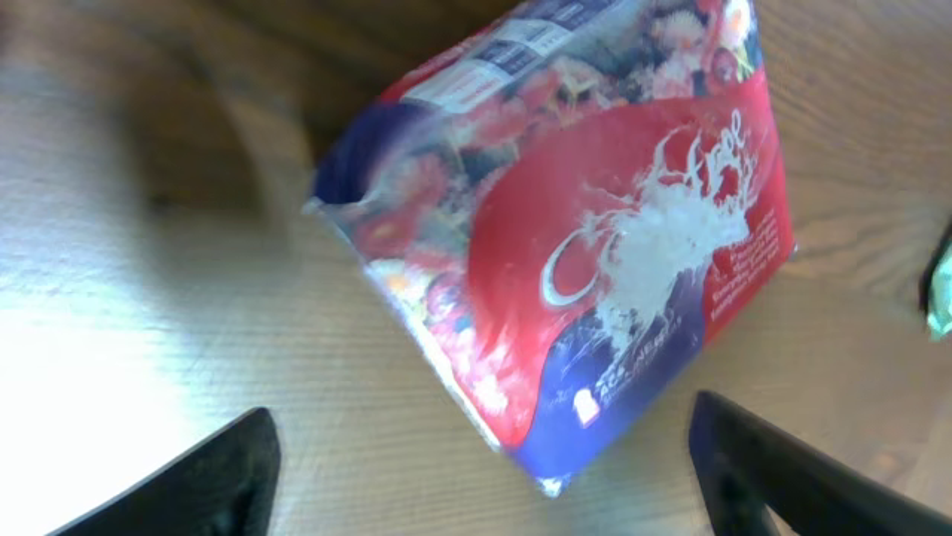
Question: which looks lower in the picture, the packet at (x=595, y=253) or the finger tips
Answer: The finger tips

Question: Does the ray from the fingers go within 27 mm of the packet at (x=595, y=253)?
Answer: No

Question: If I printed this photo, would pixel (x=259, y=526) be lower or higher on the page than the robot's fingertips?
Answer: Lower

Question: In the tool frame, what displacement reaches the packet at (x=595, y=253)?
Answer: 30 mm to the right, 25 mm up, 36 mm forward

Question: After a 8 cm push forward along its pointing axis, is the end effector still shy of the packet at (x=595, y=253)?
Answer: No

